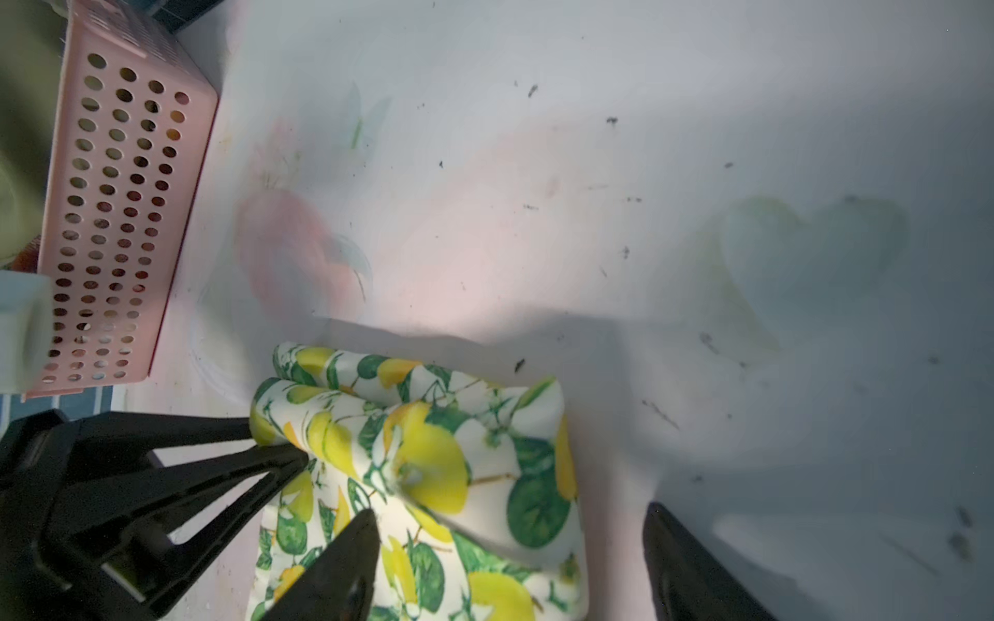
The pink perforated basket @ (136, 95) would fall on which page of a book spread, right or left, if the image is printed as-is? left
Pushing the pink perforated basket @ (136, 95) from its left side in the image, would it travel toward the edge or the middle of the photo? the middle
